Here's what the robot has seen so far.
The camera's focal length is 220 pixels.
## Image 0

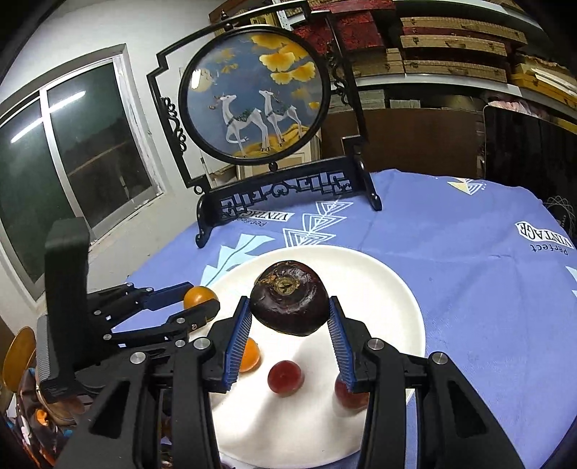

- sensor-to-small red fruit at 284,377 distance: 0.162 m
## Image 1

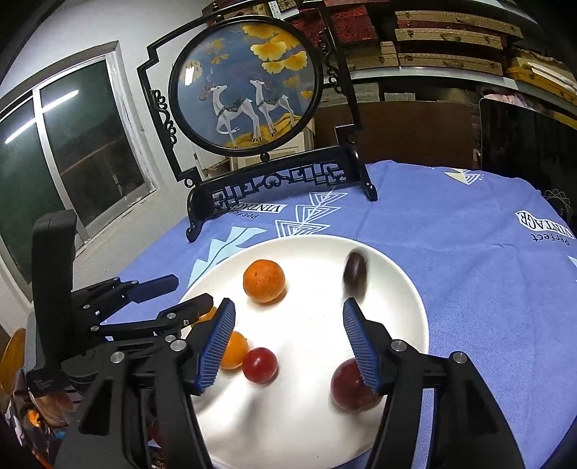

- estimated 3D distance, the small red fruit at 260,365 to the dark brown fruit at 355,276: 0.124 m
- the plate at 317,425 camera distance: 0.125 m
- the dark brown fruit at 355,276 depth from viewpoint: 0.215 m
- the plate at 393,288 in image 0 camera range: 0.210 m
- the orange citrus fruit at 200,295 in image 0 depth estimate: 0.191 m
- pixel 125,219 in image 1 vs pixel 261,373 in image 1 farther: pixel 125,219 in image 1
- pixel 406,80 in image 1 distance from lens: 0.734 m
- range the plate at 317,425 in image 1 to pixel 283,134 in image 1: 0.439 m
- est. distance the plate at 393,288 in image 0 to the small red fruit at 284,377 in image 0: 0.137 m
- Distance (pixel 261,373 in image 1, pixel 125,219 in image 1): 1.272 m
